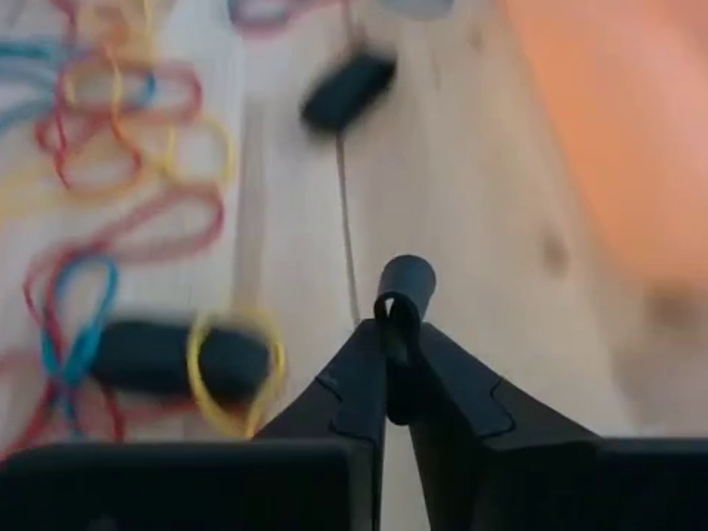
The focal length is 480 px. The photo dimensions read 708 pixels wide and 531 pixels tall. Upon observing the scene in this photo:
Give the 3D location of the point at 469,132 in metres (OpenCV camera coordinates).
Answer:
(0.055, -0.064, 0.228)

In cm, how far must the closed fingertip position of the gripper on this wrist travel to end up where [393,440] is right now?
5.7

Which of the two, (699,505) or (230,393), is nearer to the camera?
(699,505)

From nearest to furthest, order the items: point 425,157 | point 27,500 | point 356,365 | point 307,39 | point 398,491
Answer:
point 27,500 → point 356,365 → point 398,491 → point 425,157 → point 307,39

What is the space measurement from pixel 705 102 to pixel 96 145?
29.9cm

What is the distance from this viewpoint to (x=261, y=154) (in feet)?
0.715

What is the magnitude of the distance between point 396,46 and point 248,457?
0.267m

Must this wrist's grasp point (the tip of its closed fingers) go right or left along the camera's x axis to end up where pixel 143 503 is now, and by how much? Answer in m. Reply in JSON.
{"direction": "left", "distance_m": 0.027}

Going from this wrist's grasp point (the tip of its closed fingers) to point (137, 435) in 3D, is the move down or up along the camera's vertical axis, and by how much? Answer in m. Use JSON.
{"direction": "down", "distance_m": 0.036}

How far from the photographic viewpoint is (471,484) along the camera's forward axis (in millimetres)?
66

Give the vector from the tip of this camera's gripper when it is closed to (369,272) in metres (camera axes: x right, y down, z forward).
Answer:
(-0.005, -0.015, 0.076)

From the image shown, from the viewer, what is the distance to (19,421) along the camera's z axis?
0.153 m

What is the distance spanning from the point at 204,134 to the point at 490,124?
0.136m

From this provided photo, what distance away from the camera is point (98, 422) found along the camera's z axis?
153mm

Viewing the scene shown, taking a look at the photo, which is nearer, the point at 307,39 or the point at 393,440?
the point at 393,440

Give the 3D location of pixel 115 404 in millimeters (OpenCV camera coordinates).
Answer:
(-77, 45, 156)

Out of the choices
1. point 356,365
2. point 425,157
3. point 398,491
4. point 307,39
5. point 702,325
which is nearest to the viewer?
point 356,365

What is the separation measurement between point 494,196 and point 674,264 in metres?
0.074

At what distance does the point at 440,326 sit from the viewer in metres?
0.174

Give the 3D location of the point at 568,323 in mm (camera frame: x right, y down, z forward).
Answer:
(79, 21, 175)

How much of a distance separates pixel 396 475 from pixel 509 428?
0.096m

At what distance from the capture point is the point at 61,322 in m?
0.172

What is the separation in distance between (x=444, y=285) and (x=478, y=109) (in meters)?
0.104

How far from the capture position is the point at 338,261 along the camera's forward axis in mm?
188

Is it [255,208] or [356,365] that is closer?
[356,365]

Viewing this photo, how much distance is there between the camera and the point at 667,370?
16.6 cm

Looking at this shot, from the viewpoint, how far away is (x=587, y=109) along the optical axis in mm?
235
